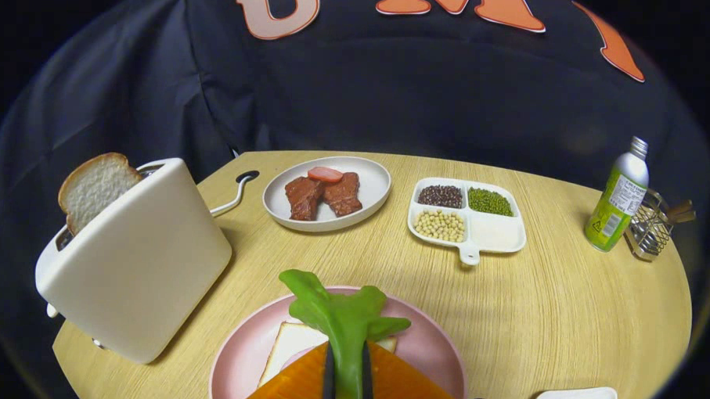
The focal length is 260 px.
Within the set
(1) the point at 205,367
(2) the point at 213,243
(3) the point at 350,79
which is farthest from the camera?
(3) the point at 350,79

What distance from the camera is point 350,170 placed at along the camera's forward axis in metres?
0.479

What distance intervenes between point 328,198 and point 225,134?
73.5 centimetres

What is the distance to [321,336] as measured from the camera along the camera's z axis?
177 millimetres

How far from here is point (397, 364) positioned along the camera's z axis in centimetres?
9.8

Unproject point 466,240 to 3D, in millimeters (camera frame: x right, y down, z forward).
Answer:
(132, 51, 280)

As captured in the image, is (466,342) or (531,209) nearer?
(466,342)

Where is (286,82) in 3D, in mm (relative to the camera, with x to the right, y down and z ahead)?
(-198, -415, 686)

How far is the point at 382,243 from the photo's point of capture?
31.4 cm

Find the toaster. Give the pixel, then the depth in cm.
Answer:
[144,262], 17.0 cm

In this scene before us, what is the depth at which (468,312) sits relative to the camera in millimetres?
210

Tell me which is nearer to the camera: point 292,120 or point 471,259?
point 471,259

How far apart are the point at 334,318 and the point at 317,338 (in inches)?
2.11

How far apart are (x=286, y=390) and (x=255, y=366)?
0.128 m

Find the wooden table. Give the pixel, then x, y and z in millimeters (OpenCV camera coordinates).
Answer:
(546, 317), at (201, 127, 183)

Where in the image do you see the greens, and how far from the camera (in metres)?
(342, 325), 0.140 metres

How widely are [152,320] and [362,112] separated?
0.655 m

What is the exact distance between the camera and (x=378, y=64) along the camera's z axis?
21.07 inches

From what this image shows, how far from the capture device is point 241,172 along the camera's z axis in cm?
58.3

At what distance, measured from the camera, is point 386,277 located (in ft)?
0.871

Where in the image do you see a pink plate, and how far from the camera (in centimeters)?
[240,356], 16.4 centimeters
